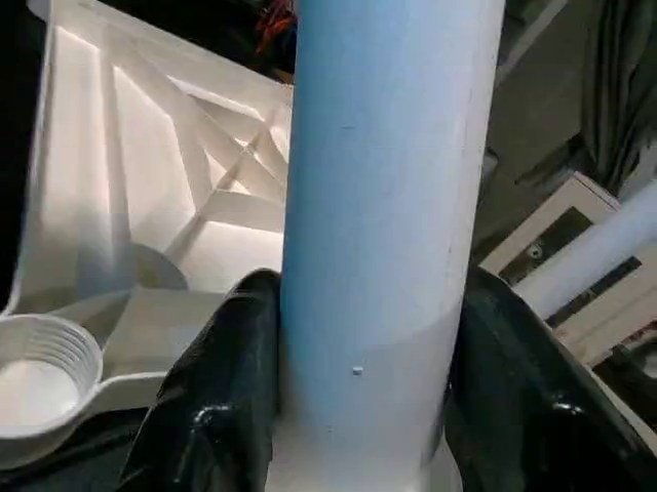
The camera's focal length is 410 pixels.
[request] So how far away from us is the spot at (x=278, y=174) in this picture?
[reply] 46.2 cm
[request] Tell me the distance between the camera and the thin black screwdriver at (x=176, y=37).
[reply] I can't find the thin black screwdriver in this picture.
